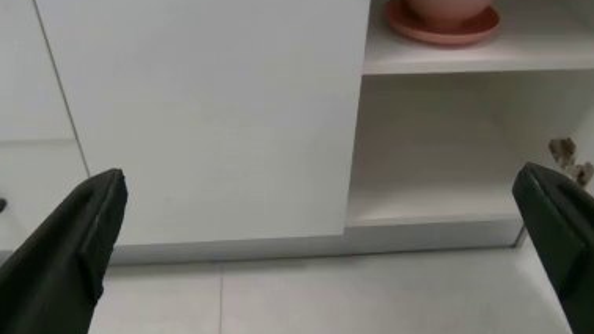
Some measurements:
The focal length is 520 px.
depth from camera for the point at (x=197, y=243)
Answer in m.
approximately 0.897 m

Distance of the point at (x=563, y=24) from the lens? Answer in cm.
approximately 82.8 cm

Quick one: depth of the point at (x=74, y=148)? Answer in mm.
approximately 723 mm

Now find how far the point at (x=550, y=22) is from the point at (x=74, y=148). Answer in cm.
approximately 74.2 cm

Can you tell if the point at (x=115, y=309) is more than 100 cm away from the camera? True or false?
false

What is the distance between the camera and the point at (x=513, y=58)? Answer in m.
approximately 0.744 m

